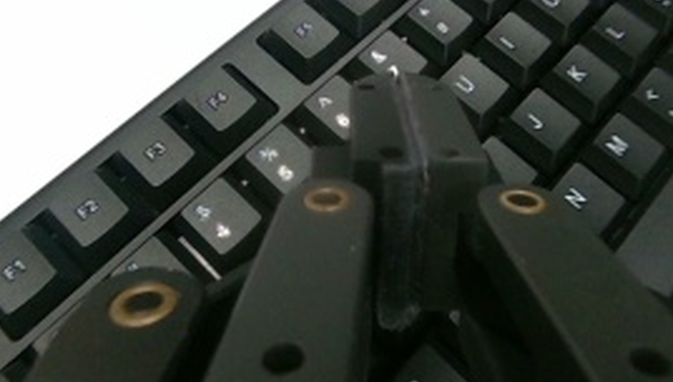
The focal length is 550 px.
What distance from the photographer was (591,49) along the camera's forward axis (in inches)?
5.52

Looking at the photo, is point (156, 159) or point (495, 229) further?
point (156, 159)

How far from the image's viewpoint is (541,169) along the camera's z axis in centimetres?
12.8

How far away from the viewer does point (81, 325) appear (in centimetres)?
6.2

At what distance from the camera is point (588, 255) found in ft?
0.22

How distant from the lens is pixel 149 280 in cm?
6.9

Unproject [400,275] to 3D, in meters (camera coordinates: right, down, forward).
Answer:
(0.011, 0.014, 0.092)

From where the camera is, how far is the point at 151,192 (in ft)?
0.41

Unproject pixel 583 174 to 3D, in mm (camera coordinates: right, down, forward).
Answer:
(59, -4, 127)

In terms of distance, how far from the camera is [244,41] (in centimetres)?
14.0

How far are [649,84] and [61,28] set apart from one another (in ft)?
0.55

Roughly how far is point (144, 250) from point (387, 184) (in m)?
0.06

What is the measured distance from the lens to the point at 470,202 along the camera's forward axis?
0.282ft

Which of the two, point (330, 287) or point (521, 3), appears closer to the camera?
point (330, 287)

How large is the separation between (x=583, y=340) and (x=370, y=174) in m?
0.04

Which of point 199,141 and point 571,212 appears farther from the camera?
point 199,141

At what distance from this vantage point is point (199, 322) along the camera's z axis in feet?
0.21

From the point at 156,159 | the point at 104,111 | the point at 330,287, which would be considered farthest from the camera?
the point at 104,111

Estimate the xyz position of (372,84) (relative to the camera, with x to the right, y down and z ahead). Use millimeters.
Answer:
(7, -21, 108)

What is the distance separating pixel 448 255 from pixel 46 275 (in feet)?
0.27

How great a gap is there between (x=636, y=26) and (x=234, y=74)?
10.7cm

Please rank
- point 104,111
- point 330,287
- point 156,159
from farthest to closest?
point 104,111 → point 156,159 → point 330,287

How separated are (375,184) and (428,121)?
16 mm
